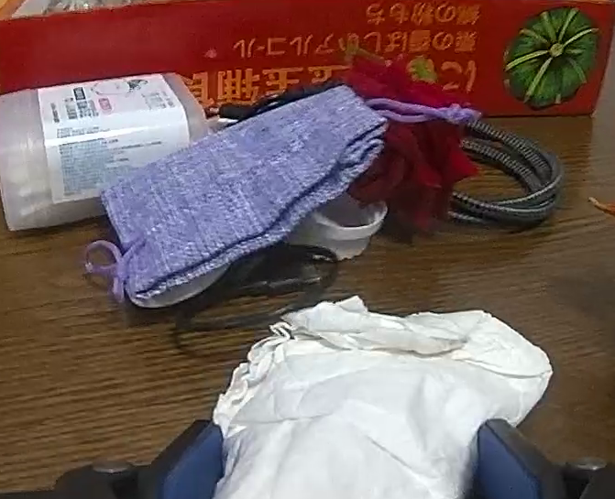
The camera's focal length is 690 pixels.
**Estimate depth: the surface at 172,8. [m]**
From the viewpoint of this photo, the surface at 172,8 is 0.294 m away.

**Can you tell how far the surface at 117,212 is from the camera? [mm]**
In this image, the depth of the surface at 117,212 is roughly 232 mm.

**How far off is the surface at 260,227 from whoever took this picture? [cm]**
The surface at 260,227 lies at roughly 20.3 cm from the camera.

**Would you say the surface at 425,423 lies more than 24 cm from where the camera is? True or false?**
false

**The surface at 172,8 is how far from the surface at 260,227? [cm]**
Between the surface at 260,227 and the surface at 172,8, the distance is 14.5 cm.

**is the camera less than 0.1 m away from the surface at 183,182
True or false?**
false

